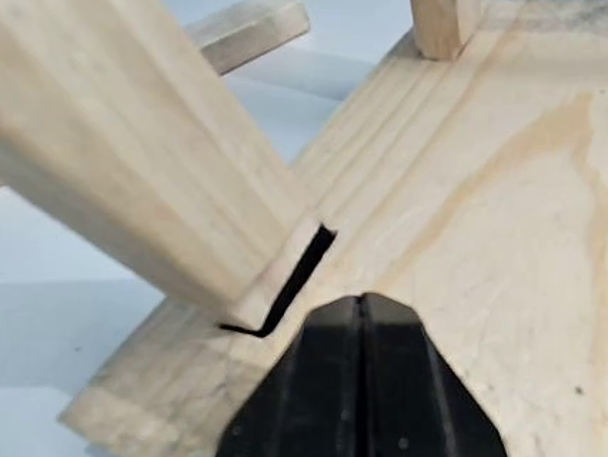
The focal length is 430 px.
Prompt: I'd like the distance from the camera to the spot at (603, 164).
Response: approx. 0.124 m

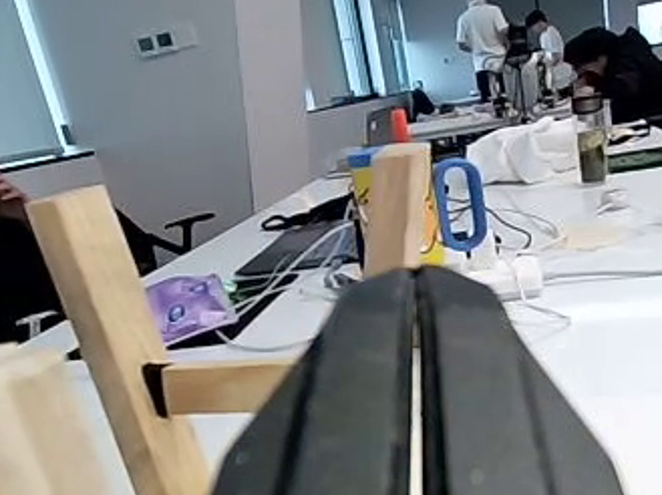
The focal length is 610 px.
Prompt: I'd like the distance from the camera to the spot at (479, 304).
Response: approx. 0.079 m

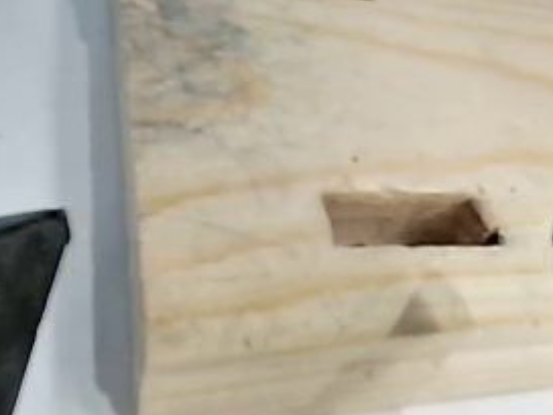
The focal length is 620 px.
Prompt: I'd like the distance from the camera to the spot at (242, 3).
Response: approx. 0.158 m

